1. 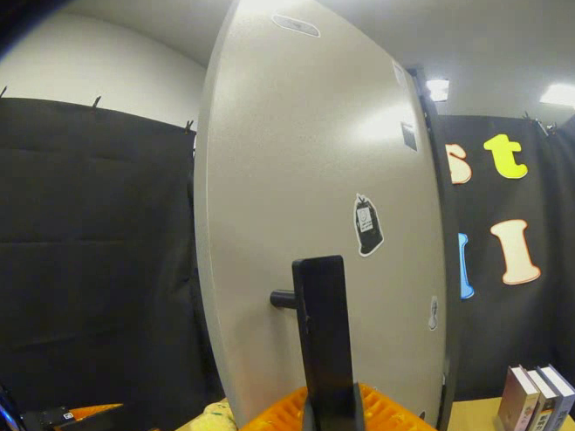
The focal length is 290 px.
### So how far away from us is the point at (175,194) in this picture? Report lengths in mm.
Roughly 593 millimeters.

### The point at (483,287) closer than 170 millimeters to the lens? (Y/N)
N

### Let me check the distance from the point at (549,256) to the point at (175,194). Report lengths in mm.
Straight line: 726 millimeters.

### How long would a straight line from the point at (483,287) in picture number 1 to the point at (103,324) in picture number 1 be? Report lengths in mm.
Roughly 607 millimeters.

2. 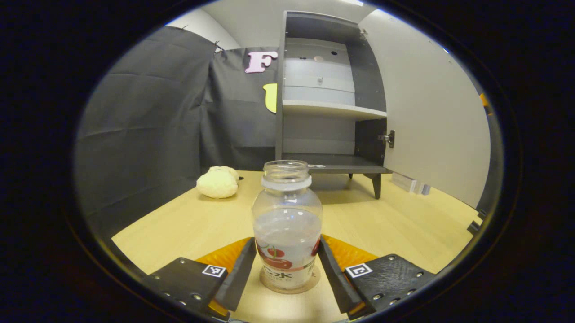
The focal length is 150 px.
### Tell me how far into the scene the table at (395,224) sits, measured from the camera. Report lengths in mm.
The depth is 249 millimeters.

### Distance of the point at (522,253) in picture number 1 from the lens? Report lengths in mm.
That's 314 millimeters.

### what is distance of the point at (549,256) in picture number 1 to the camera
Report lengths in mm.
287 millimeters.

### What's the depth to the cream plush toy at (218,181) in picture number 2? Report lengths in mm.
About 395 millimeters from the camera.

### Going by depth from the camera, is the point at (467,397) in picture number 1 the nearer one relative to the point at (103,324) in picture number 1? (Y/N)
Y

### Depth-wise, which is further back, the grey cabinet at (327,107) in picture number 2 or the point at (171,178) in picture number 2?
It would be the point at (171,178) in picture number 2.

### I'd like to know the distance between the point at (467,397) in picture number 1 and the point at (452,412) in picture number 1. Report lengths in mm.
Somewhere around 112 millimeters.

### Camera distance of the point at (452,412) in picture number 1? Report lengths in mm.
Around 205 millimeters.

